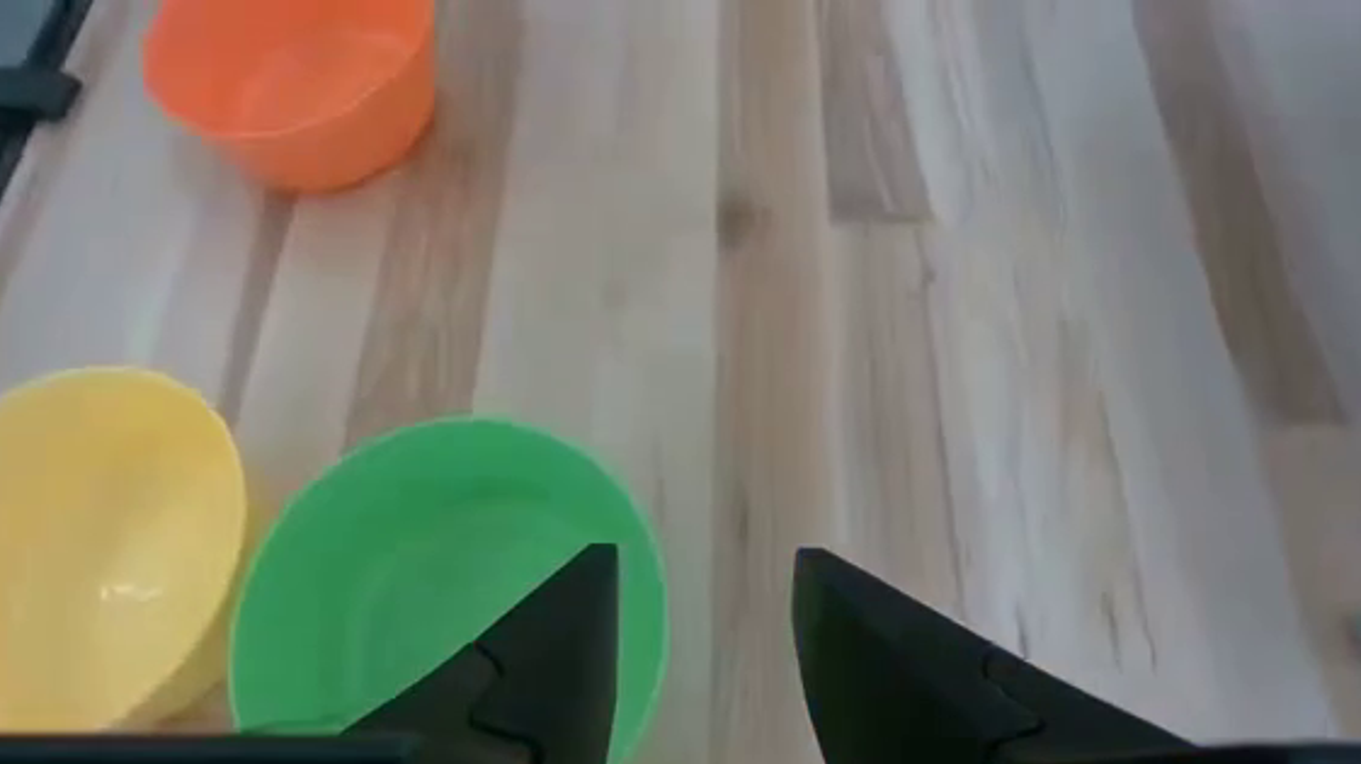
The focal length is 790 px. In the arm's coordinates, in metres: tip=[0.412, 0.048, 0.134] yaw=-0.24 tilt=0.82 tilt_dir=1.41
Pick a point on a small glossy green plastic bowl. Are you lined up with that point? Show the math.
Small glossy green plastic bowl: pixel (437, 525)
Where the gripper would land if lowered vertically: (717, 711)
Error right in the image ≈ -0.091 m
Error up in the image ≈ 0.061 m
Image right, in the arm's axes = (cos(yaw), sin(yaw)) = (cos(-0.24), sin(-0.24)) = (0.971, -0.238)
Image up, in the arm's axes = (-sin(yaw), cos(yaw)) = (0.238, 0.971)
Move = error right · image right + error up · image up = -0.091 · (0.971, -0.238) + 0.061 · (0.238, 0.971) = (-0.074, 0.081) m
New position = tip + move = (0.412, 0.048) + (-0.074, 0.081) = (0.338, 0.129) m
Length of the move = √((-0.074)² + 0.081²) = 0.110 m
Lined up (within 0.02 m)? 0.110 ≥ 0.02, so no
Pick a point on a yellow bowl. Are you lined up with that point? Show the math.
Yellow bowl: pixel (54, 554)
Where the gripper would land if lowered vertically: (717, 711)
Error right in the image ≈ -0.232 m
Error up in the image ≈ 0.055 m
Image right, in the arm's axes = (cos(yaw), sin(yaw)) = (cos(-0.24), sin(-0.24)) = (0.971, -0.238)
Image up, in the arm's axes = (-sin(yaw), cos(yaw)) = (0.238, 0.971)
Move = error right · image right + error up · image up = -0.232 · (0.971, -0.238) + 0.055 · (0.238, 0.971) = (-0.212, 0.109) m
New position = tip + move = (0.412, 0.048) + (-0.212, 0.109) = (0.200, 0.157) m
Length of the move = √((-0.212)² + 0.109²) = 0.238 m
Lined up (within 0.02 m)? 0.238 ≥ 0.02, so no
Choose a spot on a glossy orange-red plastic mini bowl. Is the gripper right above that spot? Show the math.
Glossy orange-red plastic mini bowl: pixel (297, 76)
Where the gripper would land if lowered vertically: (717, 711)
Error right in the image ≈ -0.180 m
Error up in the image ≈ 0.279 m
Image right, in the arm's axes = (cos(yaw), sin(yaw)) = (cos(-0.24), sin(-0.24)) = (0.971, -0.238)
Image up, in the arm's axes = (-sin(yaw), cos(yaw)) = (0.238, 0.971)
Move = error right · image right + error up · image up = -0.180 · (0.971, -0.238) + 0.279 · (0.238, 0.971) = (-0.108, 0.314) m
New position = tip + move = (0.412, 0.048) + (-0.108, 0.314) = (0.304, 0.362) m
Length of the move = √((-0.108)² + 0.314²) = 0.332 m
Lined up (within 0.02 m)? 0.332 ≥ 0.02, so no
